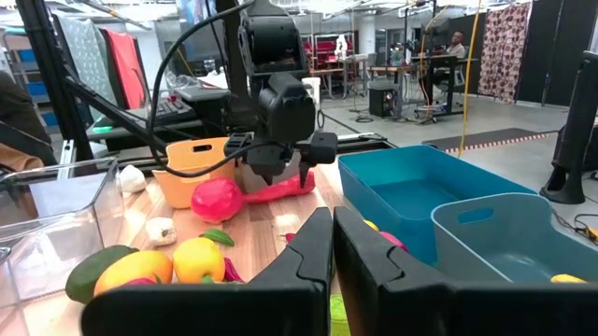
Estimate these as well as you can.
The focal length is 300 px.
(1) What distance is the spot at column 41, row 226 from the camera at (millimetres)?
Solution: approx. 303 millimetres
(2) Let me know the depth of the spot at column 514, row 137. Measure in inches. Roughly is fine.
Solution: approx. 150 inches
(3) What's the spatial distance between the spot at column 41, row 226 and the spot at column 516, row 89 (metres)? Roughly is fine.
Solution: approx. 6.91 metres
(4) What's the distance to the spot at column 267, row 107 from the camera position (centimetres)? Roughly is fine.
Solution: approx. 37 centimetres
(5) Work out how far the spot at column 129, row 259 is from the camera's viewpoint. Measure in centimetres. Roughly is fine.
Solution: approx. 30 centimetres
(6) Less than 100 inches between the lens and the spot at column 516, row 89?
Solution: no
